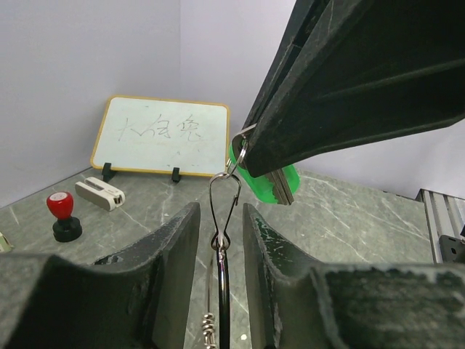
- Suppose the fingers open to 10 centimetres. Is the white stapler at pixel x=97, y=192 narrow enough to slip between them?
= Yes
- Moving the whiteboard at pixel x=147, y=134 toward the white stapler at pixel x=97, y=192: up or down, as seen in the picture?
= down
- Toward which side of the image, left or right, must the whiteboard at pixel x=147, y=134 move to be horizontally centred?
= right
